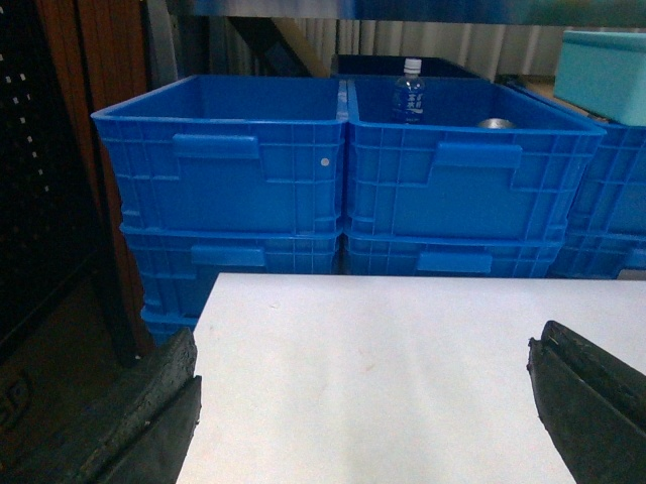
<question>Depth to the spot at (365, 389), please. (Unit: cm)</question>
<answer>The camera is 40.8 cm from the spot at (365, 389).</answer>
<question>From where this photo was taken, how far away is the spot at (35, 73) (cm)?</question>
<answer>That's 75.0 cm.</answer>
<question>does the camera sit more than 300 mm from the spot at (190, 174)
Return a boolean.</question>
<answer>true</answer>
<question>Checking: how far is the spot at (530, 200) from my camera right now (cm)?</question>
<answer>About 54.0 cm.</answer>
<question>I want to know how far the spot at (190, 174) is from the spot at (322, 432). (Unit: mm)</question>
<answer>That's roughly 349 mm.</answer>
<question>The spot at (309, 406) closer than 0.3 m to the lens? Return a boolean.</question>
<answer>false</answer>
